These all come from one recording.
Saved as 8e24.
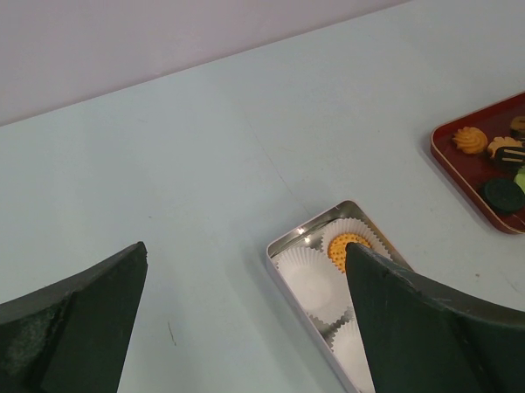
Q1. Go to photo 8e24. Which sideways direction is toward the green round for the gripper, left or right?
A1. right

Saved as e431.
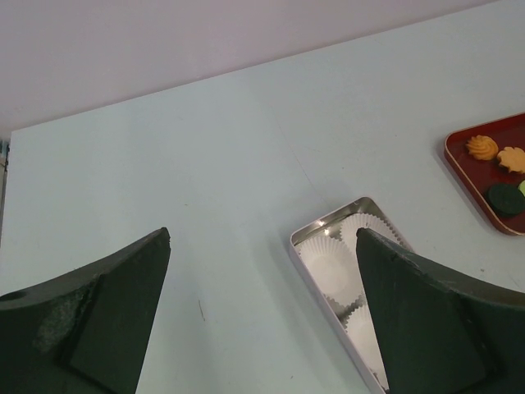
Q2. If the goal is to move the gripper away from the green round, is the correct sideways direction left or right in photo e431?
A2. left

